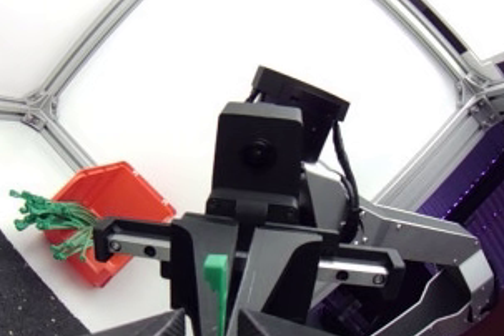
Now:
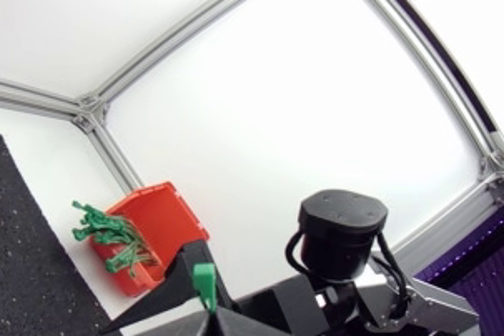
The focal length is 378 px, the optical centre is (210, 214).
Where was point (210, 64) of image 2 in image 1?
[151, 35]
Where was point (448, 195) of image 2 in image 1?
[430, 130]
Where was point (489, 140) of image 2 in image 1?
[462, 62]
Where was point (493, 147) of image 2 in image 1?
[467, 68]
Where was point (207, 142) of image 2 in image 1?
[161, 115]
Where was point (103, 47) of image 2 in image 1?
[38, 38]
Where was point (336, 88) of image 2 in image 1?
[287, 35]
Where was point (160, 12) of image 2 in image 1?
out of view
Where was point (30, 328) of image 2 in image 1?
out of view
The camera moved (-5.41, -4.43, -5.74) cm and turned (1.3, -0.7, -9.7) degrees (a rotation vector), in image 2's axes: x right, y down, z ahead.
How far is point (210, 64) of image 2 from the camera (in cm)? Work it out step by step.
Match in image 1: (151, 35)
Lens distortion: too large to triangulate
Depth by eye ≈ 83.4 cm
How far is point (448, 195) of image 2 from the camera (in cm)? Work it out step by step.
Match in image 1: (430, 130)
Lens distortion: too large to triangulate
Depth by eye ≈ 75.9 cm
